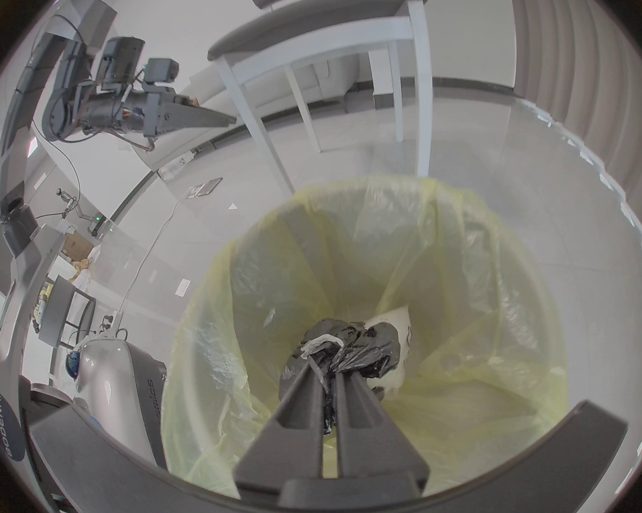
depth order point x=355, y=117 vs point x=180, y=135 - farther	point x=180, y=135
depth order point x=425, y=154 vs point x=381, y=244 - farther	point x=425, y=154
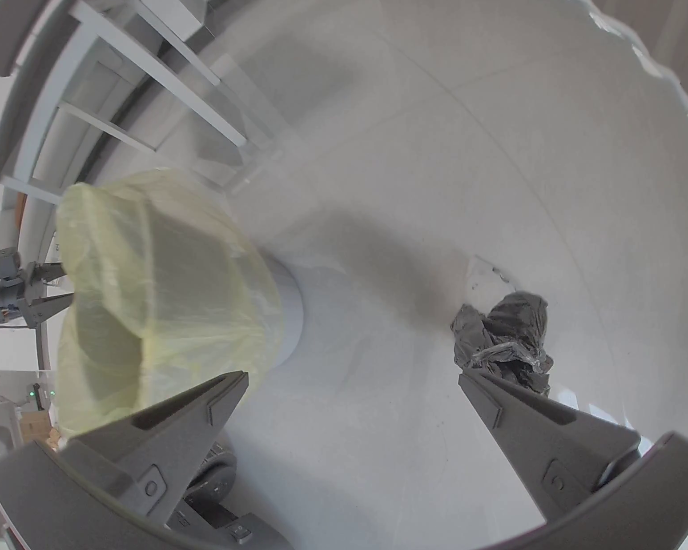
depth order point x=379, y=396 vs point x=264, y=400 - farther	point x=264, y=400
